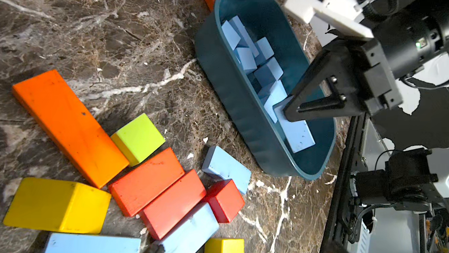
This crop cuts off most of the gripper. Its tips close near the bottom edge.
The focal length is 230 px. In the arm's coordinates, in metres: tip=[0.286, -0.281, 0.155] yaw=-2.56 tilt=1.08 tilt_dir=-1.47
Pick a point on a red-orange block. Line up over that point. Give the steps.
Red-orange block: at (146, 182)
Spot straight below the gripper: (138, 244)
Offset right in the picture: about -0.002 m
Offset up in the picture: about 0.046 m
Picture right, in the arm's axes = (cos(yaw), sin(yaw)) = (cos(-2.56), sin(-2.56)) = (-0.836, -0.549)
Picture up, in the arm's axes = (-sin(yaw), cos(yaw)) = (0.549, -0.836)
Move = offset right * picture right + offset up * picture up = -0.002 * (-0.836, -0.549) + 0.046 * (0.549, -0.836) = (0.027, -0.037) m
Target = tip + move = (0.286, -0.281) + (0.027, -0.037) = (0.313, -0.318) m
Length of the move = sqrt(0.027^2 + (-0.037)^2) = 0.046 m
Already lined up (within 0.02 m)? 0.046 >= 0.02, so no
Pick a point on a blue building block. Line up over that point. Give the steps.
Blue building block: at (193, 231)
Spot straight below the gripper: (138, 244)
Offset right in the picture: about 0.049 m
Offset up in the picture: about 0.009 m
Picture right, in the arm's axes = (cos(yaw), sin(yaw)) = (cos(-2.56), sin(-2.56)) = (-0.836, -0.549)
Picture up, in the arm's axes = (-sin(yaw), cos(yaw)) = (0.549, -0.836)
Move = offset right * picture right + offset up * picture up = 0.049 * (-0.836, -0.549) + 0.009 * (0.549, -0.836) = (-0.036, -0.034) m
Target = tip + move = (0.286, -0.281) + (-0.036, -0.034) = (0.250, -0.315) m
Length of the move = sqrt((-0.036)^2 + (-0.034)^2) = 0.050 m
Already lined up (within 0.02 m)? 0.050 >= 0.02, so no
